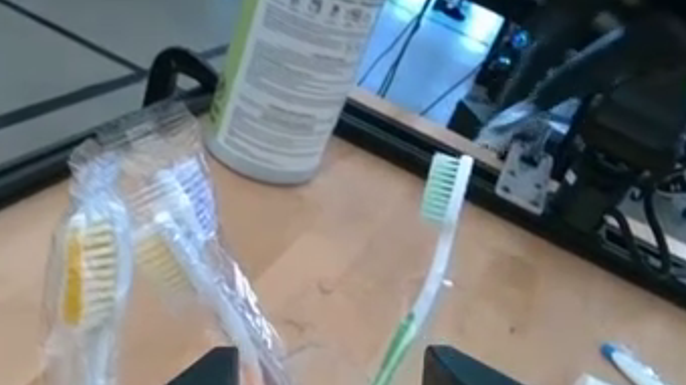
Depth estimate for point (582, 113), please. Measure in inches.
Roughly 25.9 inches from the viewpoint.
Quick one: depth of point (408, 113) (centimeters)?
I'd say 83.2 centimeters.
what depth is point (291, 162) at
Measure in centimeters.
Point (291, 162) sits about 55.7 centimeters away.
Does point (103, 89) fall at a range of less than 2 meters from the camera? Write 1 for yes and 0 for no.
0
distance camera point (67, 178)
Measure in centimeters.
About 46.2 centimeters from the camera.
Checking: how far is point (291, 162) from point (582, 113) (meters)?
About 0.291 meters, straight-line.
